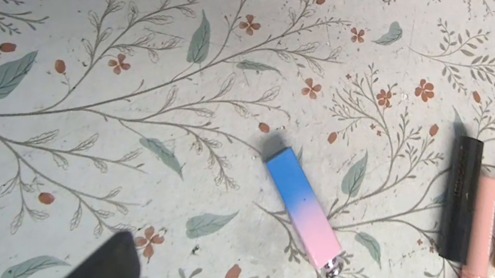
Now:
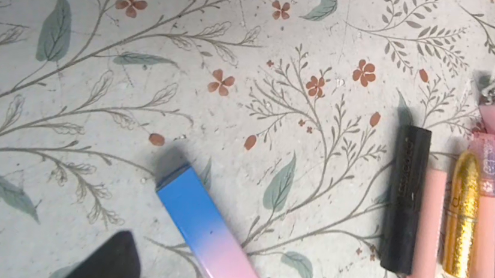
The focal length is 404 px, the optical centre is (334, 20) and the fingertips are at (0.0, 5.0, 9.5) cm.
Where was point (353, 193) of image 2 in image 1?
[415, 190]
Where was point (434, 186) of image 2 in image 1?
[486, 191]
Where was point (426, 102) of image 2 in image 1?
[479, 120]
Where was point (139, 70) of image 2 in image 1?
[253, 74]
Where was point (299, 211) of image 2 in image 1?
[370, 199]
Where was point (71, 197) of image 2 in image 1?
[204, 163]
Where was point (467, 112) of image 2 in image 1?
out of view
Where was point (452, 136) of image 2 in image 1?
out of view
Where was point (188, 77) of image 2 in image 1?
[287, 82]
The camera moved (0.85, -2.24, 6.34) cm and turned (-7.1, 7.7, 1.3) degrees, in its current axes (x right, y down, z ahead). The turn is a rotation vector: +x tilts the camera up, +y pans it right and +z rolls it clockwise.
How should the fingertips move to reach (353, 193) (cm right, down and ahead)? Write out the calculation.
Same point in image 1: (415, 190)
Lens distortion: small
Corrected for the turn = (415, 190) rotated by (7.1, -7.7, -1.3) degrees = (360, 130)
Disparity in y = 130 − 193 = -63 px
Pixels from centre = 130 − 20 = 110 px
Depth = (focal length × move down − pixels from centre × move ahead) / disparity = (404 × (-2.24) − 110 × 6.34) / (-63) = (-904.96 − 697.4) / (-63) = -1602.36 / (-63) = 25.4 cm
Right of the camera ≈ 1.2 cm
Down from the camera ≈ 10.2 cm
From the fingertips = (right, down, depth) − fingertips = (1.2, 10.2, 25.4) − (0.0, 5.0, 9.5) = (1.2, 5.2, 15.9) cm
Between the fingers? no
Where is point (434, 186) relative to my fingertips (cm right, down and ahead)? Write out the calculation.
Same point in image 1: (486, 191)
Lens distortion: small
Corrected for the turn = (486, 191) rotated by (7.1, -7.7, -1.3) degrees = (425, 127)
Disparity in y = 127 − 186 = -59 px
Pixels from centre = 127 − 20 = 107 px
Depth = (focal length × move down − pixels from centre × move ahead) / disparity = (404 × (-2.24) − 107 × 6.34) / (-59) = (-904.96 − 678.38) / (-59) = -1583.34 / (-59) = 26.8 cm
Right of the camera ≈ 6.7 cm
Down from the camera ≈ 10.3 cm
From the fingertips = (right, down, depth) − fingertips = (6.7, 10.3, 26.8) − (0.0, 5.0, 9.5) = (6.7, 5.3, 17.3) cm
Between the fingers? no
